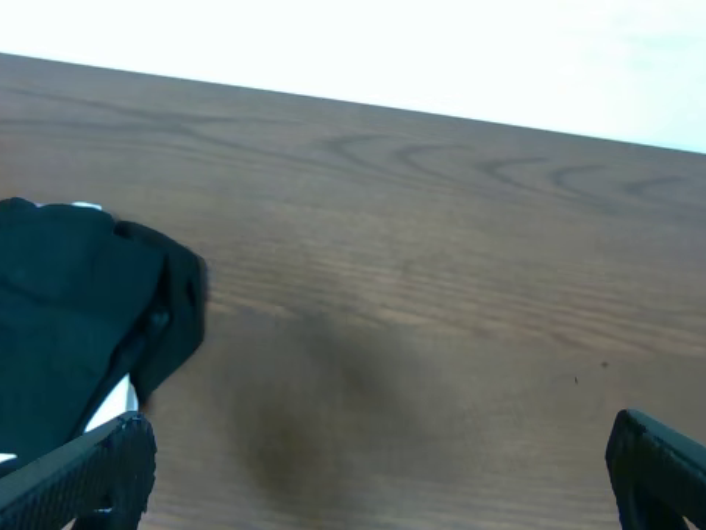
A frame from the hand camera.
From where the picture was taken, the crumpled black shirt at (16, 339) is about 0.292 m away.
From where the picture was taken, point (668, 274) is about 0.521 m away.
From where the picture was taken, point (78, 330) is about 0.308 m away.
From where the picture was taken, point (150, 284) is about 0.356 m away.
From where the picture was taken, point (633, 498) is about 0.083 m away.
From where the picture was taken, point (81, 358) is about 0.306 m away.
